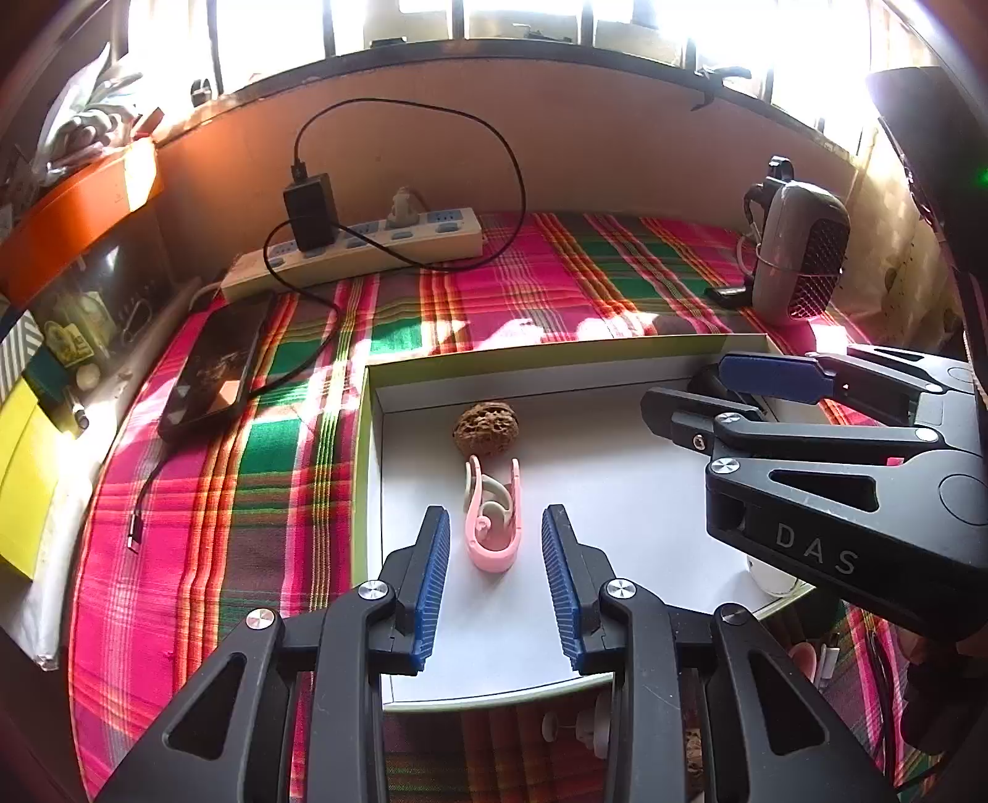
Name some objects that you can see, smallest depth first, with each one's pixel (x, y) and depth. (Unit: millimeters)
pink plastic clip: [493, 525]; 145 mm
brown walnut: [485, 429]; 162 mm
shallow white box: [584, 445]; 184 mm
black smartphone: [212, 388]; 201 mm
black power adapter: [309, 203]; 265 mm
white power strip: [445, 235]; 299 mm
white plug: [402, 214]; 311 mm

